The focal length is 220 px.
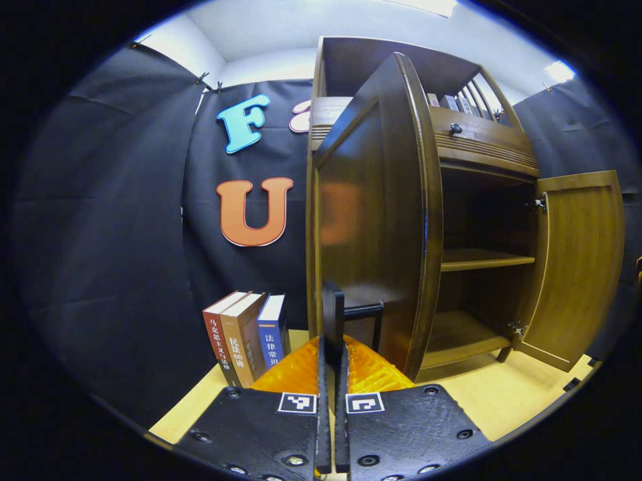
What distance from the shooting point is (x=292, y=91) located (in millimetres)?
768

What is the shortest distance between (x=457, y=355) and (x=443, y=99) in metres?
0.923

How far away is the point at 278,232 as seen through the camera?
0.797 m

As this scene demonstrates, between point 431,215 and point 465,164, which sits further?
point 465,164

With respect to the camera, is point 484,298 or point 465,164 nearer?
point 465,164

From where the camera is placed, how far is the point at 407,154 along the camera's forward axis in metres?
0.112

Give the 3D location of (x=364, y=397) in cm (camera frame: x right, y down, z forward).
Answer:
(1.5, 6.8, 5.9)

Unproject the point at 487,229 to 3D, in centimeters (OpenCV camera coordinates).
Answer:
(54.1, -4.4, 54.6)

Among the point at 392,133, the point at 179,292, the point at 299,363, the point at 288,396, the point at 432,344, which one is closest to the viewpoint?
the point at 288,396

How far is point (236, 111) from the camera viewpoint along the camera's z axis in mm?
764

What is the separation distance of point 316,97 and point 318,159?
0.575 feet

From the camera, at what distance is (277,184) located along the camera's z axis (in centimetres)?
79.0

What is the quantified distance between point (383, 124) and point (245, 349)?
46.2 centimetres

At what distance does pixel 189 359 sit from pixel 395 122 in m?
0.999

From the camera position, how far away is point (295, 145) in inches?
30.73

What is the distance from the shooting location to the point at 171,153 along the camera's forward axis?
60.9 centimetres

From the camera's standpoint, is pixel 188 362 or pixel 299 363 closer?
pixel 299 363

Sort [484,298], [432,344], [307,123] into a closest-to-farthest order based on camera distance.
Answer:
[432,344] < [484,298] < [307,123]

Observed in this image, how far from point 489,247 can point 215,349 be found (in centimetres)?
82.1

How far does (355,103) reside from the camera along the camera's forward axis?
0.572 ft

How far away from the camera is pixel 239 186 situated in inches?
31.02

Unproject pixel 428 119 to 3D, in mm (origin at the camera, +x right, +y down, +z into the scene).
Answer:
(64, -85, 99)

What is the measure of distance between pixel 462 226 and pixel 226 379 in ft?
2.942
